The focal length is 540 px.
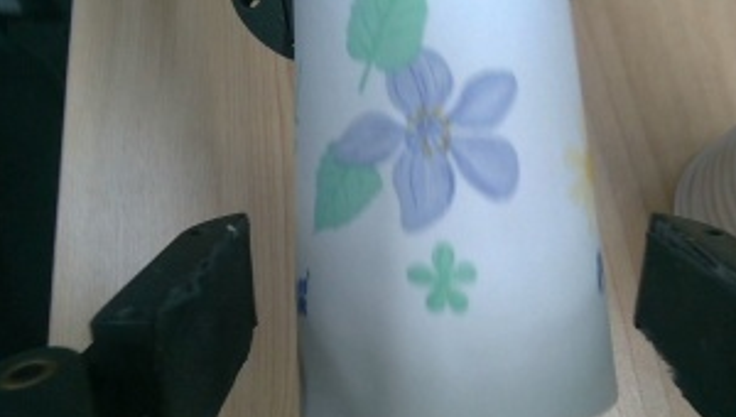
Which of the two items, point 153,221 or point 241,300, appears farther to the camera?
point 153,221

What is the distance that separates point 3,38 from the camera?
0.323m

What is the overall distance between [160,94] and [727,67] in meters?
0.239

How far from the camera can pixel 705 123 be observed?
212mm

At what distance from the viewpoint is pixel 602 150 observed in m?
0.209

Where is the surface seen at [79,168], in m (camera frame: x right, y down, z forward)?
(-0.111, -0.016, 0.211)

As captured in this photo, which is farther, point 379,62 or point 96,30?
point 96,30

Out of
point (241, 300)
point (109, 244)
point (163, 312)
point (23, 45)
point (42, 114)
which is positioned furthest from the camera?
point (23, 45)

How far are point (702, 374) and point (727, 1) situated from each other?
8.96 inches

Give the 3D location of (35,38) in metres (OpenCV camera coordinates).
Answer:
(-0.203, -0.104, 0.337)

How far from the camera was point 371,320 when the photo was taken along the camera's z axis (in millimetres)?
81

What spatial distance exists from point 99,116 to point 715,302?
8.63 inches

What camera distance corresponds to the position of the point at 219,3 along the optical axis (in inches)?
9.21

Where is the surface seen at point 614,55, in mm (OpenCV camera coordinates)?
(106, -66, 223)

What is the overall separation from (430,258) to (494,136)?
0.068 feet

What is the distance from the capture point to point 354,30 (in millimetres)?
84

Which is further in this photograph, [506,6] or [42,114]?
[42,114]

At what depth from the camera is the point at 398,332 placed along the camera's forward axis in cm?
7.9

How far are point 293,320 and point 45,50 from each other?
24.8 centimetres

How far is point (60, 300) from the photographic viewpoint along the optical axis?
0.194 metres

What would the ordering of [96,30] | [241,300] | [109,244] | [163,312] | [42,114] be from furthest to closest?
[42,114] > [96,30] > [109,244] > [241,300] > [163,312]

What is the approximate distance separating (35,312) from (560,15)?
0.816ft

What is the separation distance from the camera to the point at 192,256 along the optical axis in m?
0.079
